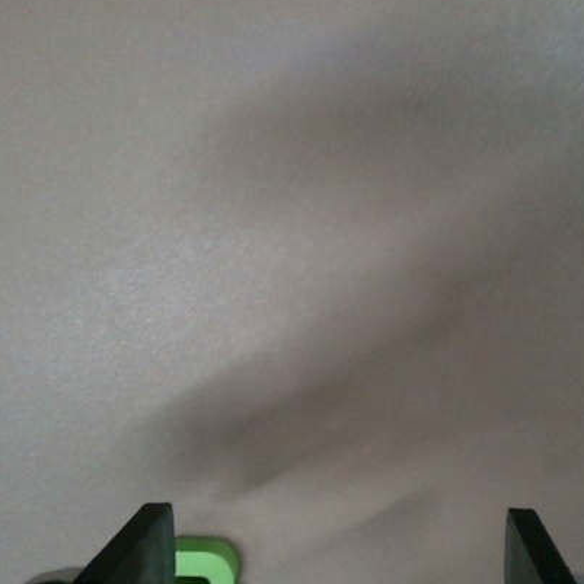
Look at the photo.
forward distance from the gripper tips along the tool axis to the bright green letter at (201,578) - 17mm
wrist image vertical delta from the gripper axis to the bright green letter at (201,578) - 23mm down
the bright green letter at (201,578) offset from gripper (L/R) - 47mm left
